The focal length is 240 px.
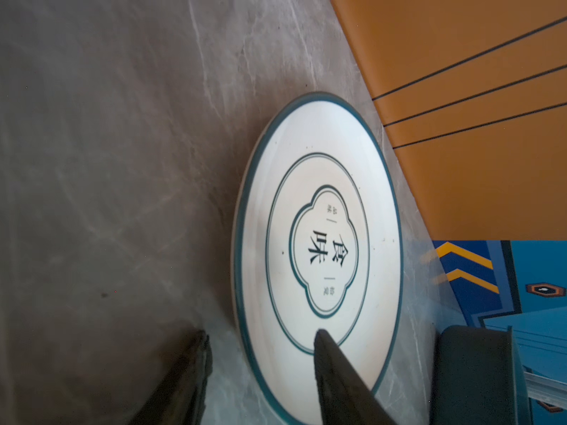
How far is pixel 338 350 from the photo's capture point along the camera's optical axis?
84mm

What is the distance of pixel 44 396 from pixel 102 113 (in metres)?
0.08

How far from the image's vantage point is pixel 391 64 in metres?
0.26

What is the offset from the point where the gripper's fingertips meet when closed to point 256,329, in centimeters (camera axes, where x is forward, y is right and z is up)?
(0.7, -0.2, 0.3)

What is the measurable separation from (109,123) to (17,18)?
0.108ft

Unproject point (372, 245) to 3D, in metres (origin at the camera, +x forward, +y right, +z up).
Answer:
(0.211, 0.075, -0.026)

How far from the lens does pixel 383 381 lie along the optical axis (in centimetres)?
22.2

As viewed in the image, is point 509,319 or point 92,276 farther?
point 509,319

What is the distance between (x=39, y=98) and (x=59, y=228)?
3.7 cm

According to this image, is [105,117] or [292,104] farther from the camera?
[292,104]

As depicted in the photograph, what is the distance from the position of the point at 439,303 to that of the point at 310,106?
37.5cm

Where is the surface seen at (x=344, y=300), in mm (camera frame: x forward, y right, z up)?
(173, 42, -58)

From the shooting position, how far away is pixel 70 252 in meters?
0.07

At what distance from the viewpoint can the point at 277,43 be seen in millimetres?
145

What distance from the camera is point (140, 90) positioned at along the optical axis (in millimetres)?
84

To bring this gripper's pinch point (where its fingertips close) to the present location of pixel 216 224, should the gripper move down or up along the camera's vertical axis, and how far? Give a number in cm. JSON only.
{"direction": "up", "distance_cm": 4.4}

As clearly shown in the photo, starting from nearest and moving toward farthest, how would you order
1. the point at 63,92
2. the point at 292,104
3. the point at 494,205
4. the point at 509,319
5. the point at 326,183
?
the point at 63,92, the point at 292,104, the point at 326,183, the point at 494,205, the point at 509,319

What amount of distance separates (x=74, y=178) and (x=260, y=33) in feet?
0.39

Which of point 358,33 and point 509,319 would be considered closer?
point 358,33

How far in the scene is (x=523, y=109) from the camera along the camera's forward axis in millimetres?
253

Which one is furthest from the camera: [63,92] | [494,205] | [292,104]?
[494,205]

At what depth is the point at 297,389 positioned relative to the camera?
4.88 inches

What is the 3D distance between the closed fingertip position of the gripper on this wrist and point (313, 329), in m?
0.06

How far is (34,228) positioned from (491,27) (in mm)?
326

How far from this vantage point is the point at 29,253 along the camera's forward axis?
60 mm

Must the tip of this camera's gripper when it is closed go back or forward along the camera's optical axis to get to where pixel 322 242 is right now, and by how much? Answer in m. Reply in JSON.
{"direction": "forward", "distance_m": 0.062}

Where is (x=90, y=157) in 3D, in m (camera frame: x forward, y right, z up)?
(0.072, -0.063, 0.017)
